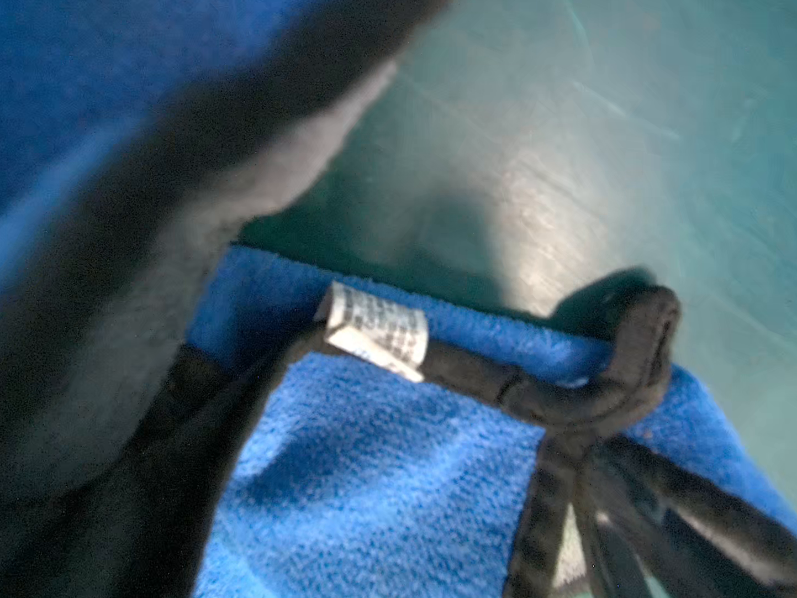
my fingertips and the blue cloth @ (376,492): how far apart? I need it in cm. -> 0.8 cm.
